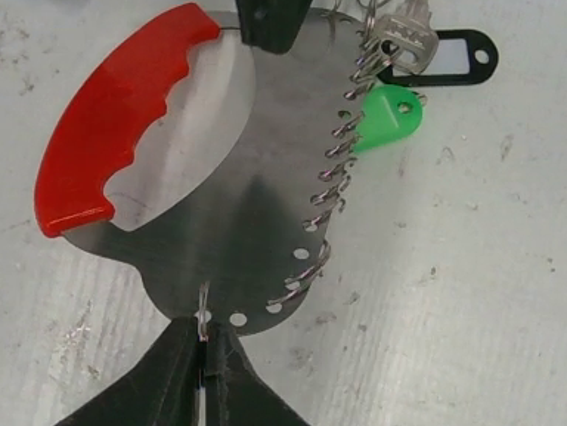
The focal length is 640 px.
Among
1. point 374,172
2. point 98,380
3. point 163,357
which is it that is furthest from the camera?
point 374,172

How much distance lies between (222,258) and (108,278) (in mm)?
70

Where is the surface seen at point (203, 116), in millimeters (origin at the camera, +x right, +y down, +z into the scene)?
(-30, -35, 234)

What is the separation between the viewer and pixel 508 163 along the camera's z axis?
0.838ft

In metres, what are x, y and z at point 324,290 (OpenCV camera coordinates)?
(0.015, 0.029, 0.241)

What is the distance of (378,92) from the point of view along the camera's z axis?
0.794ft

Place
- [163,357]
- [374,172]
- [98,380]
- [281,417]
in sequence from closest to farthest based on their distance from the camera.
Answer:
[281,417], [163,357], [98,380], [374,172]

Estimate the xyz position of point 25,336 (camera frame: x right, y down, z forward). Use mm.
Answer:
(-95, 45, 225)

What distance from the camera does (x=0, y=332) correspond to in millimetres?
224

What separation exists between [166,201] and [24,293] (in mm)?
63

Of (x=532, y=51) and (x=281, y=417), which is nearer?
(x=281, y=417)

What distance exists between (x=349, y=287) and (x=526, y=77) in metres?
0.11

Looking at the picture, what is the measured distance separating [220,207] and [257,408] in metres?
0.10

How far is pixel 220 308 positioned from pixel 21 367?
9.8cm

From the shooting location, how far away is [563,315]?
0.824 ft

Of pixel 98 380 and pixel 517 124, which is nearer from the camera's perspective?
pixel 98 380

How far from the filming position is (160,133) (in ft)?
0.75

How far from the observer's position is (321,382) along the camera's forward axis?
237mm

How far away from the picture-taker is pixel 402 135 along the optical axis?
247 millimetres

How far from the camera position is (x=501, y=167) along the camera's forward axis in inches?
10.04

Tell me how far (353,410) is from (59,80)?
0.17m

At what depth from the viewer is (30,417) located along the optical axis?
0.22m

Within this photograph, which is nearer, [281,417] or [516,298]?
[281,417]
